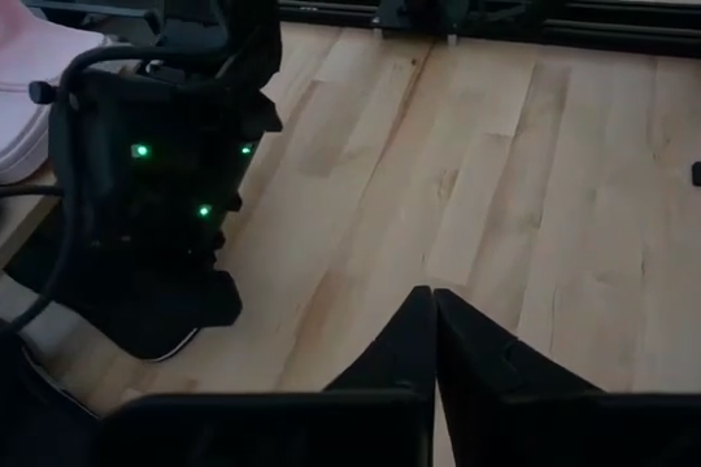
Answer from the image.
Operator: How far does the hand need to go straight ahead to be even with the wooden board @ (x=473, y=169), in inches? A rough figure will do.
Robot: 14 inches
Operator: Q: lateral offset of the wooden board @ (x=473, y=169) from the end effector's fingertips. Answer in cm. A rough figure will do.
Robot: right: 7 centimeters
